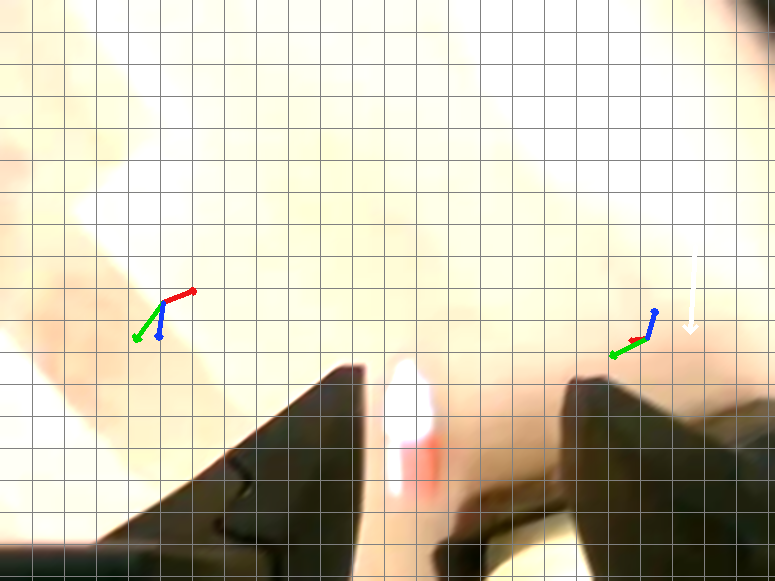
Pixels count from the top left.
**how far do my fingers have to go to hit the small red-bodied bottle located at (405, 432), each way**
Left: 0.4 in; down: 3.7 in; forward: 5.4 in

